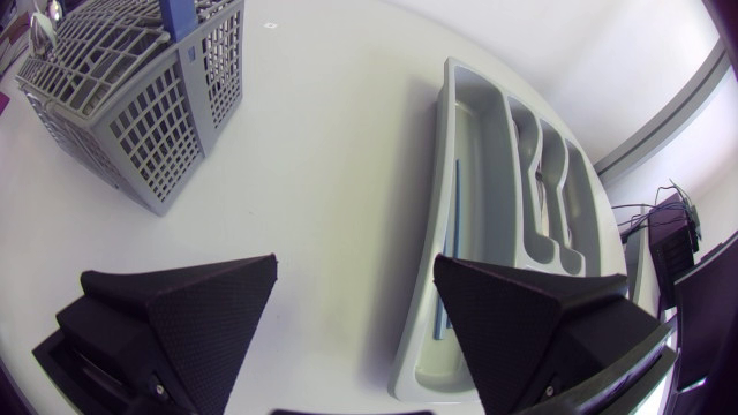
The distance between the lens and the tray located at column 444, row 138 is 215 mm.
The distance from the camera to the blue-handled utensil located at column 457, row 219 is 242 mm.
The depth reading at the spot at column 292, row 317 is 165 mm.
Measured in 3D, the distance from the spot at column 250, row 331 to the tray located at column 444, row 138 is 201 mm.
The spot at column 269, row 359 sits 147 mm from the camera.
